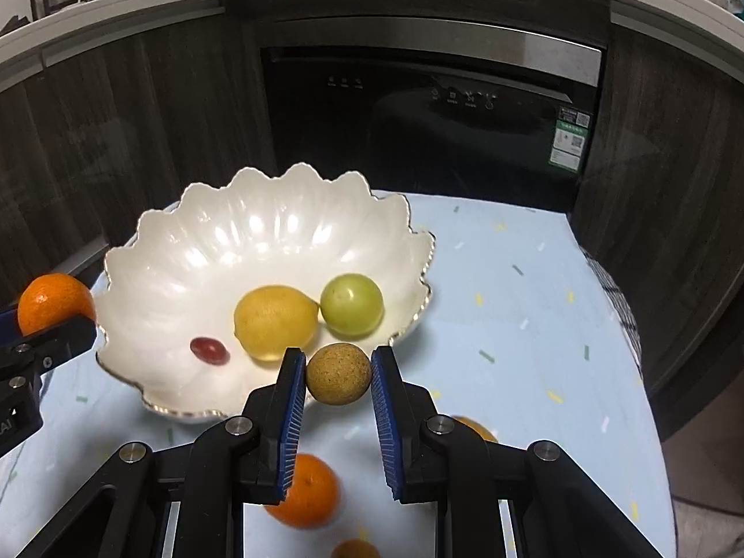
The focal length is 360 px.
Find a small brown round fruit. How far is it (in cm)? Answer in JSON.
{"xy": [338, 374], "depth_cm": 10.7}
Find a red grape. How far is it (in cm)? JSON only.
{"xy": [209, 350], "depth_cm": 25.7}
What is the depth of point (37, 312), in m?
0.123
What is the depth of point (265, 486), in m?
0.060
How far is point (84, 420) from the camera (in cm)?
22.1
